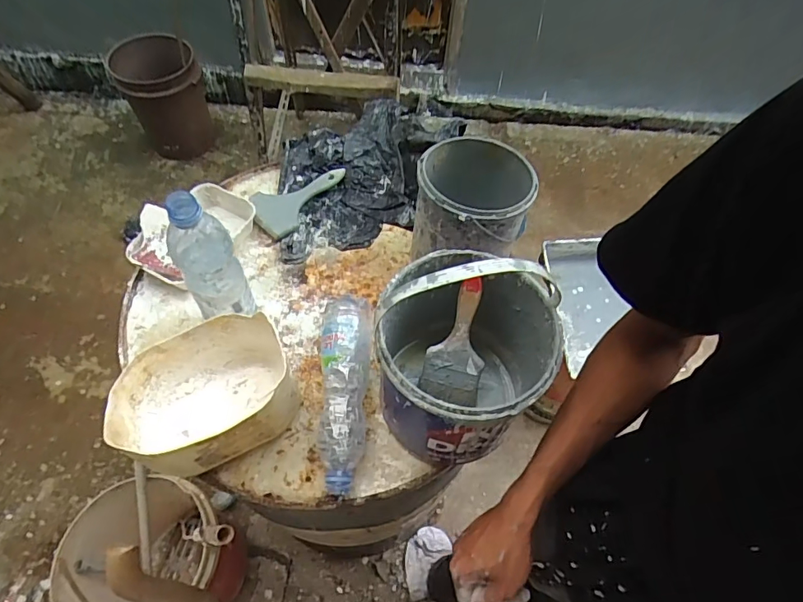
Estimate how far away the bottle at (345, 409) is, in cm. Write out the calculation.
Edges: (346, 296), (344, 496)
Physical size ≈ 24.5 cm
Size in pixels = √((346 - 344)² + (496 - 296)²) = 200 px
Focal length ≈ 480 px
Distance = focal length × physical size / size in pixels = 480 × 24.5 / 200 = 58.8 cm
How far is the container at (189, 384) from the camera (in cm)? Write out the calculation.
Edges: (106, 444), (286, 356)
Physical size ≈ 22.6 cm
Size in pixels = √((286 - 106)² + (444 - 356)²) = 200 px
Distance = focal length × physical size / size in pixels = 480 × 22.6 / 200 = 54.2 cm
